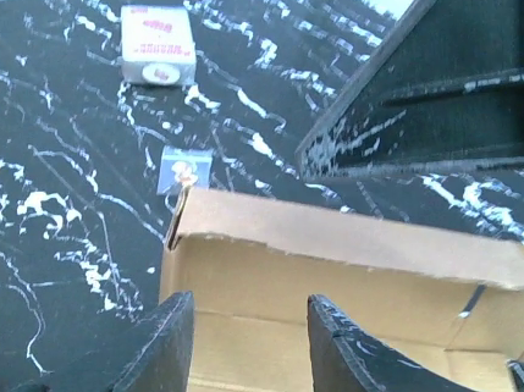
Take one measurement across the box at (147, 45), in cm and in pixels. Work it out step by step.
Actual size: about 7.0 cm
Edge pixels: (121, 45), (194, 45)
Size in pixels = 194 - 121 = 73 px
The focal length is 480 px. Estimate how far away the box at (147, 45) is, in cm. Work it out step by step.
Depth = focal length * actual size / size in pixels = 480 * 7.0 / 73 = 46.0 cm
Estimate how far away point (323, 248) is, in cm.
21.4
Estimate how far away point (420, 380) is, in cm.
8.3
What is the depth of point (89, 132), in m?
0.397
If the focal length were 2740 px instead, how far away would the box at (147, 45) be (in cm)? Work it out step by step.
Depth = focal length * actual size / size in pixels = 2740 * 7.0 / 73 = 262.7 cm
